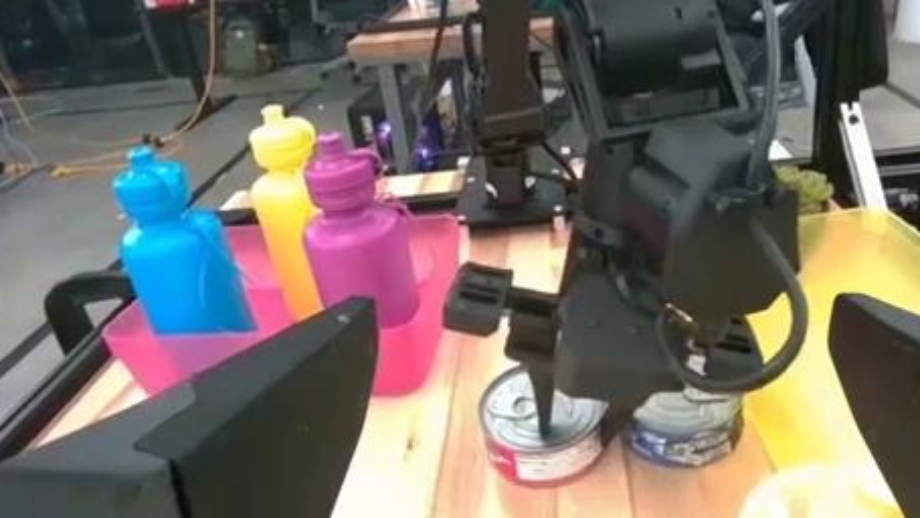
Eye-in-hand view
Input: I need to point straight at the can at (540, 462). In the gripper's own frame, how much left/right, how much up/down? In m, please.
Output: The in-plane displacement from the gripper axis to the can at (540, 462) amounts to 0.020 meters to the left and 0.226 meters down.
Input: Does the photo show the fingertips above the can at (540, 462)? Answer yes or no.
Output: Yes.
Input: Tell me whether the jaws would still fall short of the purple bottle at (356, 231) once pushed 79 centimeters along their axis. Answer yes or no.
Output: no
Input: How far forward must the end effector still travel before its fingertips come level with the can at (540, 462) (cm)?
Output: Approximately 22.6 centimeters.
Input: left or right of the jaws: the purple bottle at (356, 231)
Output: Left!
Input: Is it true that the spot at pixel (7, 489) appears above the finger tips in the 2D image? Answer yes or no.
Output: No.
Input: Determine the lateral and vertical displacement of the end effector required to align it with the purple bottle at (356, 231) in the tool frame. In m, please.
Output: The gripper should go 0.151 meters to the left and 0.116 meters down.
